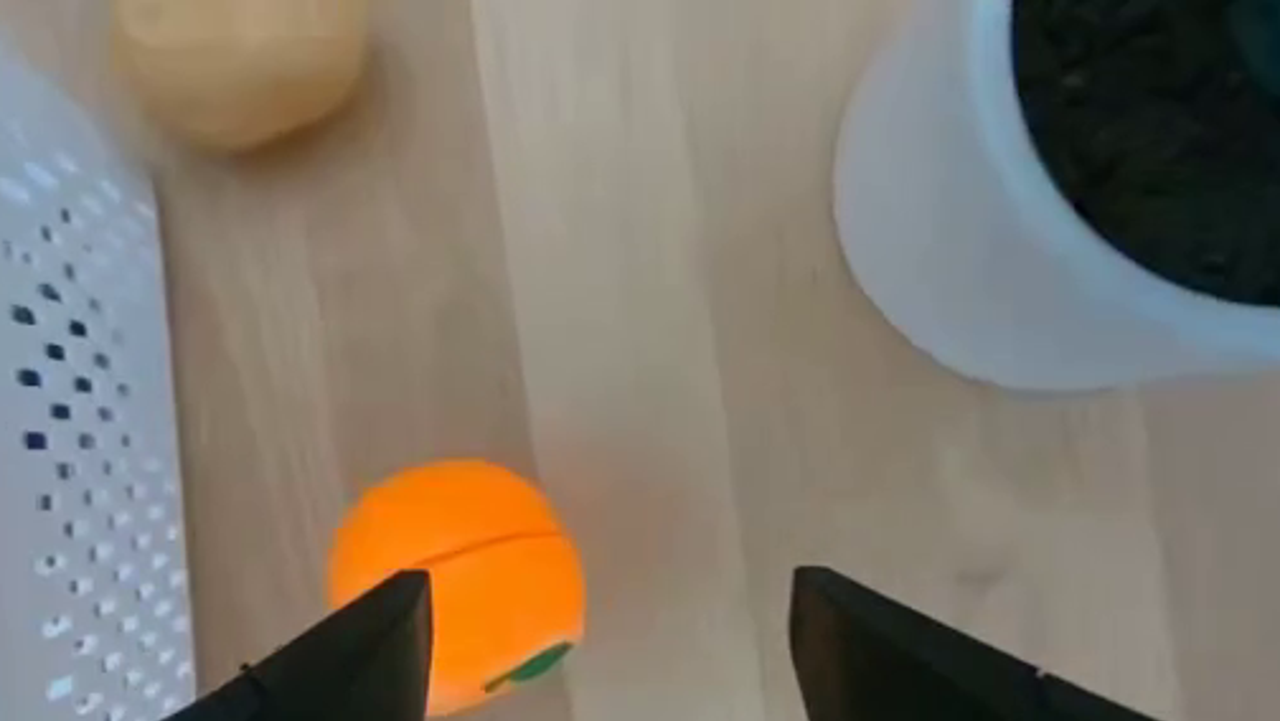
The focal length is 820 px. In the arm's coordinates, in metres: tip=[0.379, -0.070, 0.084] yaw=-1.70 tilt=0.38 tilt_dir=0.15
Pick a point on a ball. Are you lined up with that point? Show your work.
Ball: at (458, 585)
Where the gripper would land: (614, 537)
Gap right in the picture ≈ -0.029 m
Gap up in the picture ≈ -0.006 m
Picture right, in the arm's axes = (cos(yaw), sin(yaw)) = (cos(-1.70), sin(-1.70)) = (-0.129, -0.992)
Picture up, in the arm's axes = (-sin(yaw), cos(yaw)) = (0.992, -0.129)
Move = gap right × picture right + gap up × picture up = -0.029 × (-0.129, -0.992) + (-0.006) × (0.992, -0.129) = (-0.002, 0.030) m
Target = tip + move = (0.379, -0.070) + (-0.002, 0.030) = (0.377, -0.040) m
Length of the move = √((-0.002)² + 0.030²) = 0.030 m
Lined up (within 0.02 m)? 0.030 ≥ 0.02, so no
